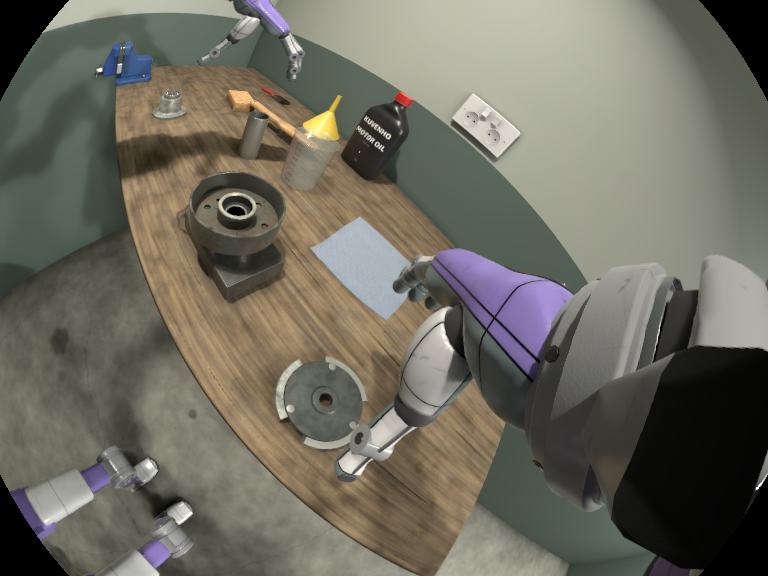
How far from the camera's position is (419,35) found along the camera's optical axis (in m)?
0.435

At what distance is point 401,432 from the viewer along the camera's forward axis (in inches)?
4.19

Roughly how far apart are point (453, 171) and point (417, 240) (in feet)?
0.677

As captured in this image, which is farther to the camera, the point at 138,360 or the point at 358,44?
the point at 138,360

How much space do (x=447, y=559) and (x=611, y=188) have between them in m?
1.777

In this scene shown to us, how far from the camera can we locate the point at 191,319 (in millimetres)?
224

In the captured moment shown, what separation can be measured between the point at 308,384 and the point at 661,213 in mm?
749

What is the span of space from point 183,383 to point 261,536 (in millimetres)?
701

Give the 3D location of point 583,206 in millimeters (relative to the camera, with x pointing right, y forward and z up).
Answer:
(444, 432, 182)

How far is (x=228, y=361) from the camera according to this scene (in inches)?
8.93

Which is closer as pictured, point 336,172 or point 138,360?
point 336,172

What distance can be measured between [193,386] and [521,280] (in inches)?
46.17

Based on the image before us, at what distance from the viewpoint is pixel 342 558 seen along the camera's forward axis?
658 mm

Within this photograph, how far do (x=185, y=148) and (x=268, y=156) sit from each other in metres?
0.178

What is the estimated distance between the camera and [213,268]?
24.4cm

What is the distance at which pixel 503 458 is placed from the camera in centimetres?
86.7

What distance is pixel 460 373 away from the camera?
0.284 ft

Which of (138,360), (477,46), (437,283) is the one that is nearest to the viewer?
(437,283)

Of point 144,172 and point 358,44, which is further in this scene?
point 358,44

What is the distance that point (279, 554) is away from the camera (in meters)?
0.561

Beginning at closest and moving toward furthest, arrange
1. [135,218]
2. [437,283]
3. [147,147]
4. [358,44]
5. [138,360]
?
[437,283] → [135,218] → [147,147] → [358,44] → [138,360]

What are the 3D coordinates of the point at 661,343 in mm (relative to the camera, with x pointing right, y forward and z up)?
(49, 26, -10)

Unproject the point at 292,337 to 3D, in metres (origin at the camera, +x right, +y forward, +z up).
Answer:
(-0.107, 0.285, -0.058)
